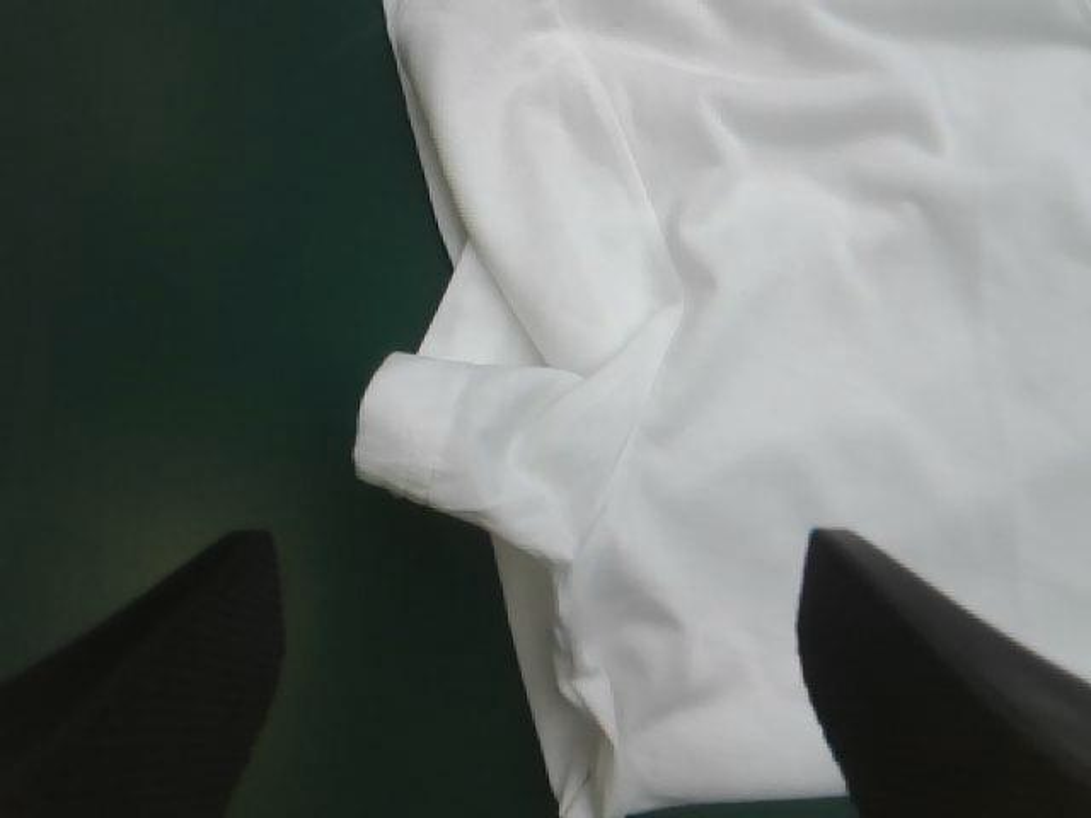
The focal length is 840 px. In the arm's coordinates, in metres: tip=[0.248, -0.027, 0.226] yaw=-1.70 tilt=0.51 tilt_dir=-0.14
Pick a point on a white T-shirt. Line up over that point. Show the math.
White T-shirt: at (767, 299)
Spot straight below the gripper: (544, 542)
Offset right in the picture ≈ 0.076 m
Offset up in the picture ≈ 0.075 m
Picture right, in the arm's axes = (cos(yaw), sin(yaw)) = (cos(-1.70), sin(-1.70)) = (-0.129, -0.992)
Picture up, in the arm's axes = (-sin(yaw), cos(yaw)) = (0.992, -0.129)
Move = offset right * picture right + offset up * picture up = 0.076 * (-0.129, -0.992) + 0.075 * (0.992, -0.129) = (0.065, -0.085) m
New position = tip + move = (0.248, -0.027) + (0.065, -0.085) = (0.313, -0.112) m
Distance to move = sqrt(0.065^2 + (-0.085)^2) = 0.107 m
Lined up to begin with (within 0.02 m)? 0.107 >= 0.02, so no
